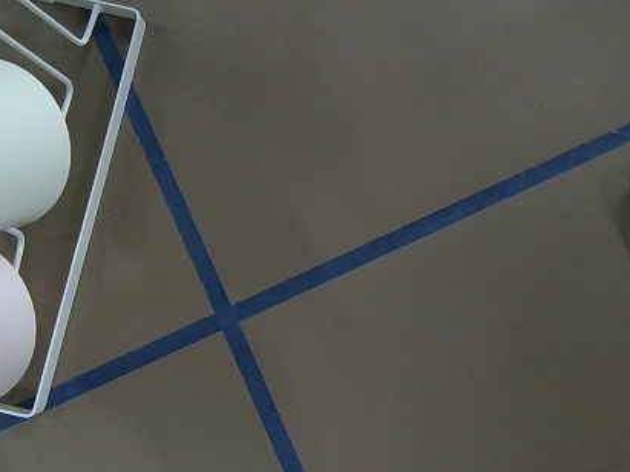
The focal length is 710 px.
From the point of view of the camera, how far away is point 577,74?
399 mm

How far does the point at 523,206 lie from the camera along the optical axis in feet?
1.288

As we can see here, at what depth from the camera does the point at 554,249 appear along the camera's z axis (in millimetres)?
390

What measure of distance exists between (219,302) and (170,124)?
0.103 metres

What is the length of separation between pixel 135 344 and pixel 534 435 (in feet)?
0.714

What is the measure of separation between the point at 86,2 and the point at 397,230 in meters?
0.217

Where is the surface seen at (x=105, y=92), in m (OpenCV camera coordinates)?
(-0.119, -0.081, 0.398)

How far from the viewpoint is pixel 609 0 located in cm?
40.3

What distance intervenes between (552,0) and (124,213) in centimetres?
26.8

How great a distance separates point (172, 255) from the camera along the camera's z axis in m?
0.390

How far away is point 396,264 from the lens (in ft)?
1.278

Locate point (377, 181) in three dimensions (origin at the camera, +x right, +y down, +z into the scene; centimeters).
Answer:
(3.5, -3.0, 39.4)

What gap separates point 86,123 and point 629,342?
31.9 cm

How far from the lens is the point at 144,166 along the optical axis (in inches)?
15.55

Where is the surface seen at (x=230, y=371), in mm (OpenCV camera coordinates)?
(-45, 73, 384)

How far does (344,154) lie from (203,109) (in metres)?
0.083

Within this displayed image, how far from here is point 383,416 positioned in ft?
1.254

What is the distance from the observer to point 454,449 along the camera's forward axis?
38.0 centimetres
